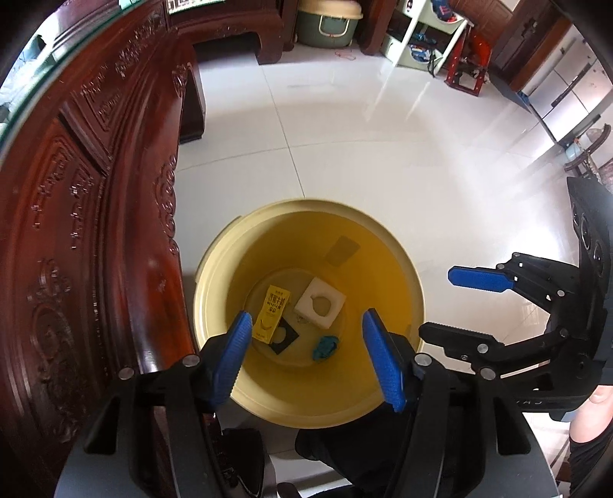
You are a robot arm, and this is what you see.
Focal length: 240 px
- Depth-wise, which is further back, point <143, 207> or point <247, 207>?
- point <247, 207>
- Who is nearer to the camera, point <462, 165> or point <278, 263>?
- point <278, 263>
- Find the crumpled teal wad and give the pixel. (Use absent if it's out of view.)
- <325, 346>
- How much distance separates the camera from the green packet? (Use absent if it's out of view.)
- absent
